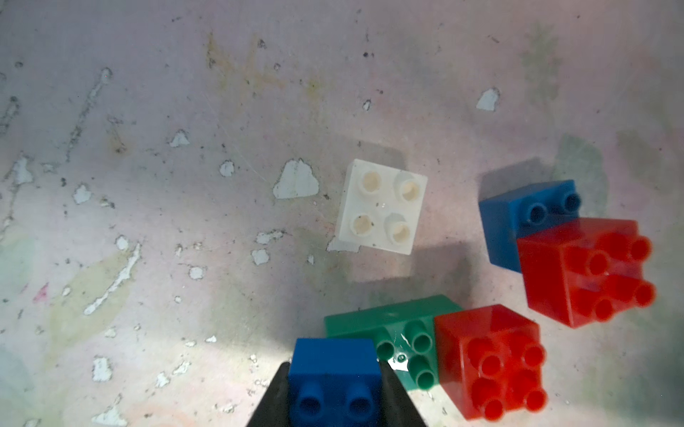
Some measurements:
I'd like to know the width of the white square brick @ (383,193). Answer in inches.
Around 1.2 inches
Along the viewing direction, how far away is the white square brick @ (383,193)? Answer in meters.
Around 0.094 meters
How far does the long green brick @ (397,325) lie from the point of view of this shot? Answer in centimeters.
Around 10.2 centimeters
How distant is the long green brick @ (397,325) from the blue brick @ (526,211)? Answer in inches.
Around 2.7 inches
